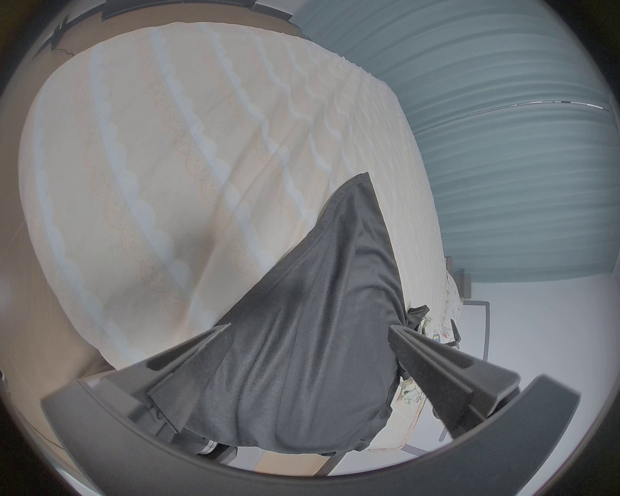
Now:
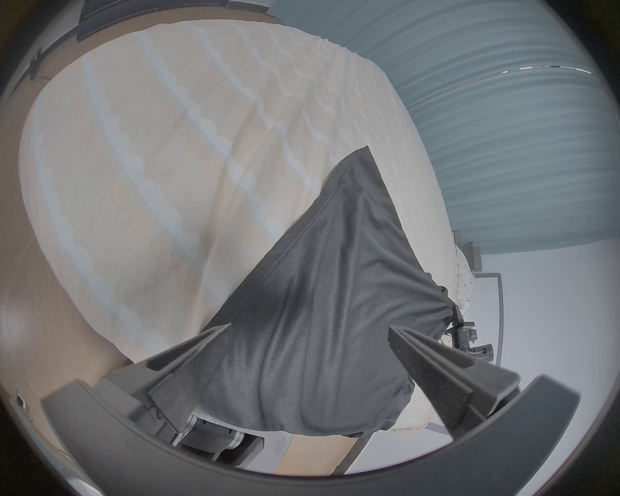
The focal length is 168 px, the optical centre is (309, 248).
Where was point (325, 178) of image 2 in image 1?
[322, 208]
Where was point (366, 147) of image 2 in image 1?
[366, 173]
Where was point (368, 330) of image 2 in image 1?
[349, 358]
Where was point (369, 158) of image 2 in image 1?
[368, 185]
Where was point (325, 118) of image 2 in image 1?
[331, 143]
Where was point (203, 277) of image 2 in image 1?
[191, 304]
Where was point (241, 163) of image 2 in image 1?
[238, 189]
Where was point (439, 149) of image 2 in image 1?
[440, 175]
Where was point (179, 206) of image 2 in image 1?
[172, 231]
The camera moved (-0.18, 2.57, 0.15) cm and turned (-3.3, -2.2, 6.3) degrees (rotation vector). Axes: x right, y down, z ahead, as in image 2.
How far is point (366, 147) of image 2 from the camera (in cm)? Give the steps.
Match in image 1: (366, 173)
Lens distortion: too large to triangulate
Depth by eye ≈ 28.6 cm
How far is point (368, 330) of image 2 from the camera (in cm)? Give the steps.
Match in image 1: (349, 358)
Lens distortion: too large to triangulate
Depth by eye ≈ 24.9 cm
